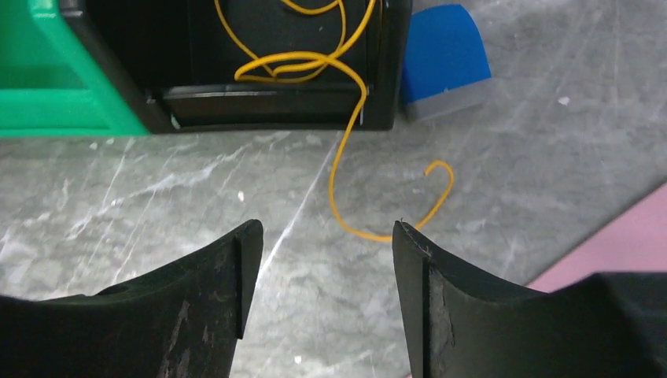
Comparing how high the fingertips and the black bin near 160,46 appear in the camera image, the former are lower.
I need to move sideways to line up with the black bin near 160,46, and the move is 7.9 cm to the left.
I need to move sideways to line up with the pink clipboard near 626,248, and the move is 17.2 cm to the right.
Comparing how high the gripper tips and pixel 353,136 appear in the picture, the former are lower.
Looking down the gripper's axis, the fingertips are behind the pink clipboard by 1.8 cm.
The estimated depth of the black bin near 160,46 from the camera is 16.0 cm.
